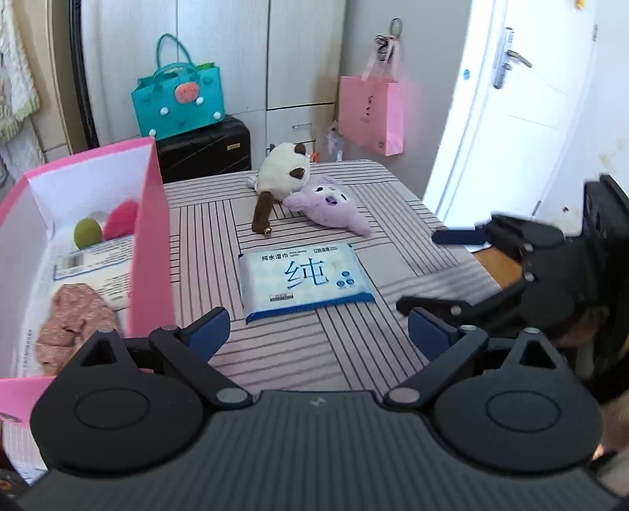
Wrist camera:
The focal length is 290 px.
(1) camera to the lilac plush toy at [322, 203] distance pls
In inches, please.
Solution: 13.6 inches.
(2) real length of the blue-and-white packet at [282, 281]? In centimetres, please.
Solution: Roughly 12.4 centimetres.
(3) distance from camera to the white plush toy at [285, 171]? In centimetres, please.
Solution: Approximately 36.2 centimetres.
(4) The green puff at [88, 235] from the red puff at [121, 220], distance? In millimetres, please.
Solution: I'd say 49 millimetres.
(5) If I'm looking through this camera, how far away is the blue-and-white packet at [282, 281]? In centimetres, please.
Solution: Roughly 28.0 centimetres from the viewpoint.
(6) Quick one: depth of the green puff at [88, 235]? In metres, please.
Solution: About 0.274 metres.
